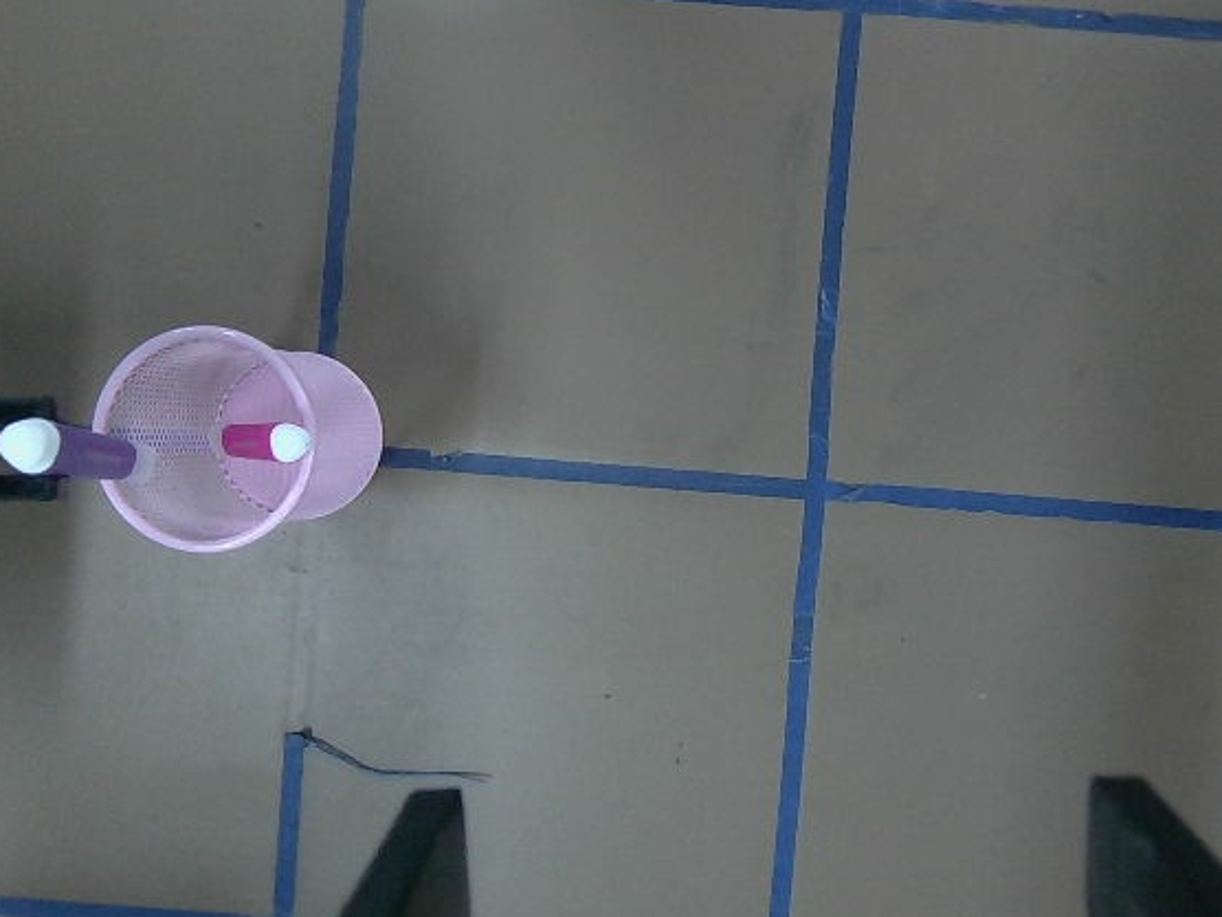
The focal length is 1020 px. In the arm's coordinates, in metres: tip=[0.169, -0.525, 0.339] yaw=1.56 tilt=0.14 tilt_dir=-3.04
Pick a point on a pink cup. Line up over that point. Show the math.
Pink cup: at (194, 381)
Spot straight below the gripper: (733, 585)
Error right in the image ~ -0.238 m
Error up in the image ~ 0.098 m
Image right, in the arm's axes = (cos(yaw), sin(yaw)) = (cos(1.56), sin(1.56)) = (0.011, 1.000)
Image up, in the arm's axes = (-sin(yaw), cos(yaw)) = (-1.000, 0.011)
Move = error right * image right + error up * image up = -0.238 * (0.011, 1.000) + 0.098 * (-1.000, 0.011) = (-0.101, -0.237) m
New position = tip + move = (0.169, -0.525) + (-0.101, -0.237) = (0.068, -0.762) m
Length of the move = sqrt((-0.101)**2 + (-0.237)**2) = 0.258 m
Lined up before the move (within 0.02 m)? 0.258 >= 0.02, so no
